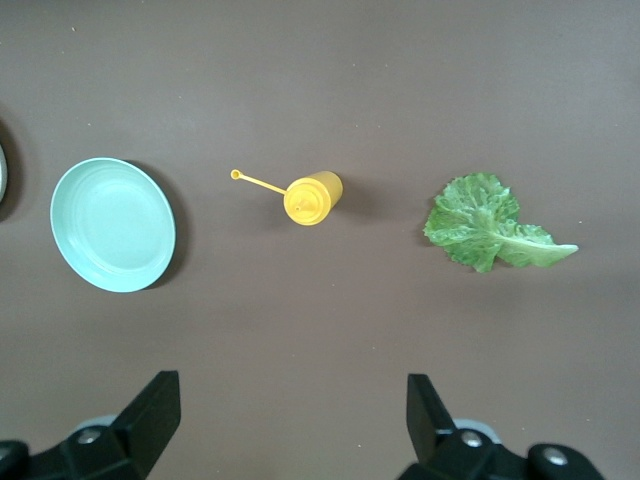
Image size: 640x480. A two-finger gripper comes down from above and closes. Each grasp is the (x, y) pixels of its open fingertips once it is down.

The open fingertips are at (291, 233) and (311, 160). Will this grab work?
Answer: Yes

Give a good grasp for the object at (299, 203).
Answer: [[279, 213], [283, 172]]

